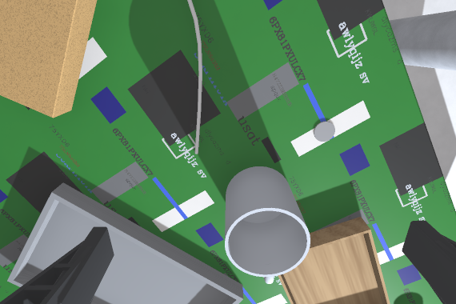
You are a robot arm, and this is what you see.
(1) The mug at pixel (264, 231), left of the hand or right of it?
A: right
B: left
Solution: A
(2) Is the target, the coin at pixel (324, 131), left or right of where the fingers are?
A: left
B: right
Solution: B
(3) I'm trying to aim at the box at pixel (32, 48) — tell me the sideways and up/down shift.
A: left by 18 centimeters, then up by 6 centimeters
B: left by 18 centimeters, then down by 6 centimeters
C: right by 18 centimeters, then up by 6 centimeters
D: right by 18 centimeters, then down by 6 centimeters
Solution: A
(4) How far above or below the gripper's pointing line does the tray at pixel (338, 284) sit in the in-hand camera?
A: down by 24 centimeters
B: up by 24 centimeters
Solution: A
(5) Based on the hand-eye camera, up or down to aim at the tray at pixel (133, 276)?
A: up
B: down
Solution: B
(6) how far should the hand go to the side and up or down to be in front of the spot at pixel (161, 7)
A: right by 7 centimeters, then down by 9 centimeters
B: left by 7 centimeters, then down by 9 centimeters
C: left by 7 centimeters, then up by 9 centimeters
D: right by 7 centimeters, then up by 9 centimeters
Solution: C
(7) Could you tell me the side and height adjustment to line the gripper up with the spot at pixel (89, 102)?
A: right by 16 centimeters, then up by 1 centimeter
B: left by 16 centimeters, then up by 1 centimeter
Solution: B
